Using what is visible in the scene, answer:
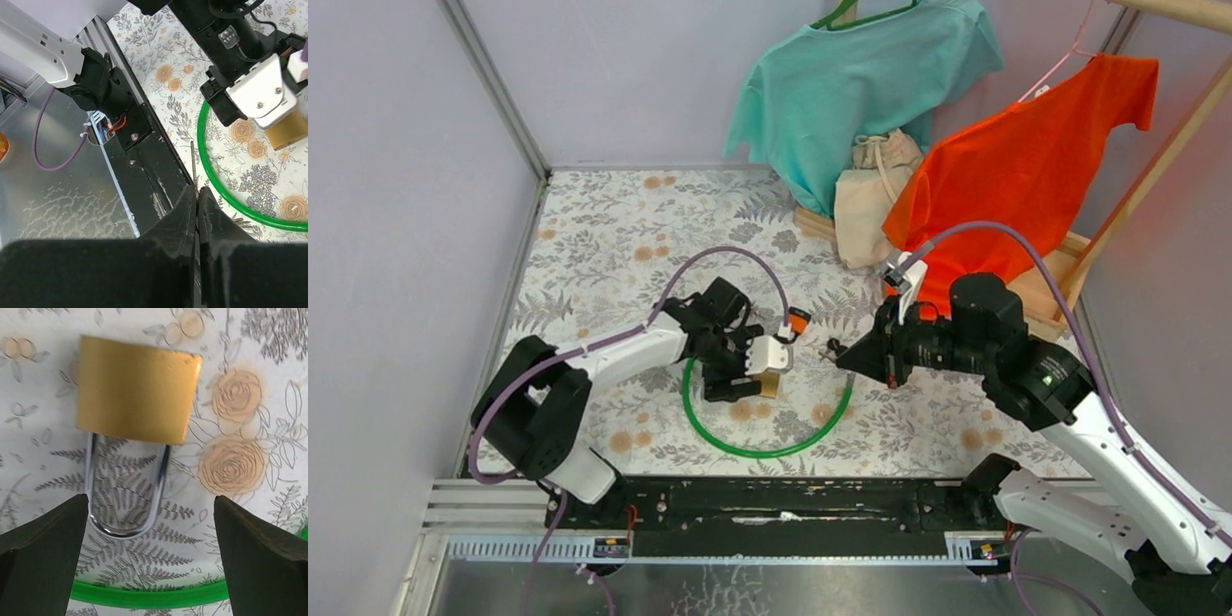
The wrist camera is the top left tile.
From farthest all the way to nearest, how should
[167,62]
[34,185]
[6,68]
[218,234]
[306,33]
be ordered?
[6,68], [34,185], [167,62], [306,33], [218,234]

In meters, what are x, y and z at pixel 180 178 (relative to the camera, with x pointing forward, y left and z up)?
(0.472, -0.046, -0.042)

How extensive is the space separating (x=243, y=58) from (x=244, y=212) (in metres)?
0.22

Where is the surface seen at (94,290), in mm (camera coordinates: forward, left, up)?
(32, 6, -15)

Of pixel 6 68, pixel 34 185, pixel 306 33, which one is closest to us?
pixel 306 33

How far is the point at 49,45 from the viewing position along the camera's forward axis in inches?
16.48

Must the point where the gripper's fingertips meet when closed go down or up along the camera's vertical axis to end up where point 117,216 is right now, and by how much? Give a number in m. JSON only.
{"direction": "down", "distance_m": 0.094}

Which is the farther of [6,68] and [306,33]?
[6,68]

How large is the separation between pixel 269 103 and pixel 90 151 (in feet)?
1.47

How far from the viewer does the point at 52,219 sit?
0.62 meters

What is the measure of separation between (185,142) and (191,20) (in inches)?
9.74

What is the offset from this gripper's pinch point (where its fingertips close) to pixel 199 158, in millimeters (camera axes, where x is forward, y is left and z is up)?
(316, -53, 13)

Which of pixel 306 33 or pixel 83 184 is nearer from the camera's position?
pixel 306 33

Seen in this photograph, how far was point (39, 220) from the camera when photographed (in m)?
0.64

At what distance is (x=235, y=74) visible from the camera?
0.955 feet

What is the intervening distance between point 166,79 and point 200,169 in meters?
0.20

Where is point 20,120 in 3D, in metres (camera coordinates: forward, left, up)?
(0.795, 0.344, 0.087)

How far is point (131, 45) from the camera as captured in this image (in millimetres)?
639

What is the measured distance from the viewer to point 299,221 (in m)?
0.35

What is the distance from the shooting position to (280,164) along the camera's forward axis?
1.253 feet

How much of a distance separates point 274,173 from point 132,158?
26.5cm

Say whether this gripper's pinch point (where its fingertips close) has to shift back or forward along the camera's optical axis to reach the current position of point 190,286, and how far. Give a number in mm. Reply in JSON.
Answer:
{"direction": "back", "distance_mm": 90}

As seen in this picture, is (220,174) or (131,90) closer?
(220,174)

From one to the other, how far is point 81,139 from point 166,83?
22.7 centimetres

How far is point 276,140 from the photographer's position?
37.9 centimetres

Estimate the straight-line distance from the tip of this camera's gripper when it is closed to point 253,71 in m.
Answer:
0.17

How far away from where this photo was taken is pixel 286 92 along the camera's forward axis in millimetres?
226
